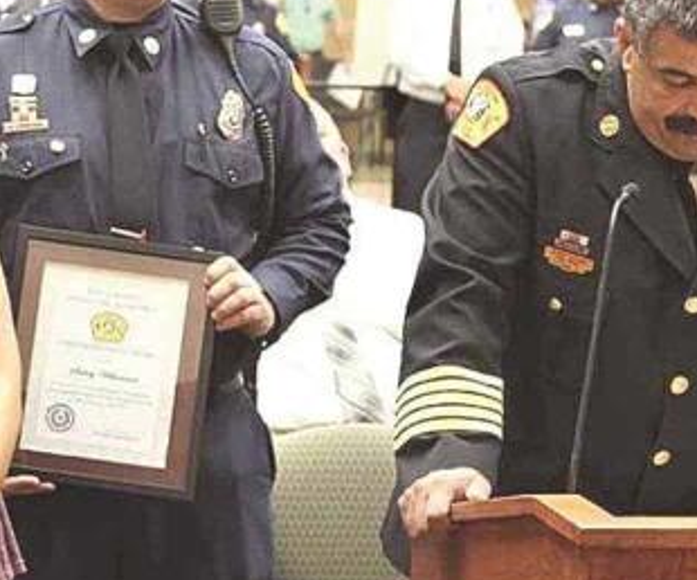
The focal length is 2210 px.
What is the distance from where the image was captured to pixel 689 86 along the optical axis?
2.33m

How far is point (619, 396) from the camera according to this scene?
2.52 m

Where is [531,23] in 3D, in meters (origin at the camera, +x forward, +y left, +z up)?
(11.10, -0.92, 1.34)

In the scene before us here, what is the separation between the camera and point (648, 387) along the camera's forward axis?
2.52m

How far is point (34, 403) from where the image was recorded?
9.33ft

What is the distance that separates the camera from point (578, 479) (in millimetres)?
2554

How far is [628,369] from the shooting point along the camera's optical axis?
2513mm

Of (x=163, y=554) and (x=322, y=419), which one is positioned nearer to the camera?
(x=163, y=554)

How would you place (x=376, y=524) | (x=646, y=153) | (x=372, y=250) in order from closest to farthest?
1. (x=646, y=153)
2. (x=376, y=524)
3. (x=372, y=250)

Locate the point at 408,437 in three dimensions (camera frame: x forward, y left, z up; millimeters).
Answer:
(2408, -65, -160)

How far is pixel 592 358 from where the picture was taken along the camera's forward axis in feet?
8.01

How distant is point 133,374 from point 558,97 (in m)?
0.68

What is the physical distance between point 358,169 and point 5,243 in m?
7.43

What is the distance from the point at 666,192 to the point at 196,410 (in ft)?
2.27

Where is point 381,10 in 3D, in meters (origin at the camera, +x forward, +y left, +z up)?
(11.11, -0.16, 1.41)

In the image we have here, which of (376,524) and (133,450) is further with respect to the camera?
(376,524)

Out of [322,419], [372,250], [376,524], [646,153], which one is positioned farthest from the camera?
[372,250]

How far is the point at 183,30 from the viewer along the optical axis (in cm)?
297

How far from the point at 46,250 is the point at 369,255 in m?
2.79

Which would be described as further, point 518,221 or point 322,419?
point 322,419

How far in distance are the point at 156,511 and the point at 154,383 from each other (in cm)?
18

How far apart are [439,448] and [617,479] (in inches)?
11.9

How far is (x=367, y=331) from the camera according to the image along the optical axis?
5.27 m
